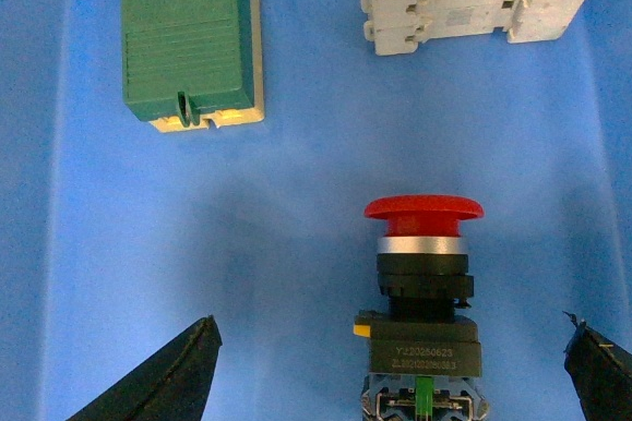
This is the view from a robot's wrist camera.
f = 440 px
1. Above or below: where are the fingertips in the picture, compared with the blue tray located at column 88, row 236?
In the picture, the fingertips are below the blue tray located at column 88, row 236.
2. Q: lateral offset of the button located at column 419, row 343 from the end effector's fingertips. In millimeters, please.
Estimate: 11 millimeters right.
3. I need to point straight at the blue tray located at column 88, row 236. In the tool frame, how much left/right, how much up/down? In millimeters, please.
Move the gripper 114 millimeters left and 20 millimeters down.
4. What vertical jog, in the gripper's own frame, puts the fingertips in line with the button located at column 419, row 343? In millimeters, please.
The gripper's vertical error to the button located at column 419, row 343, expressed in its own frame, is 21 millimeters down.
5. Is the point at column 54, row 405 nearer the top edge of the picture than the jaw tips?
No.
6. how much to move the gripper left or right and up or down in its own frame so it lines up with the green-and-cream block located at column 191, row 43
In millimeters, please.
Shift 64 millimeters left and 50 millimeters up.
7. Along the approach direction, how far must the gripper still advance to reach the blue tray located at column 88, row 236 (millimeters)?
73 millimeters in the pointing direction.
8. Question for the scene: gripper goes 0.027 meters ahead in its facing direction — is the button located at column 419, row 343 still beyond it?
no
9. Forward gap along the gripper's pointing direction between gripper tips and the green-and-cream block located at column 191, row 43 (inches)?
Looks like 3.4 inches.
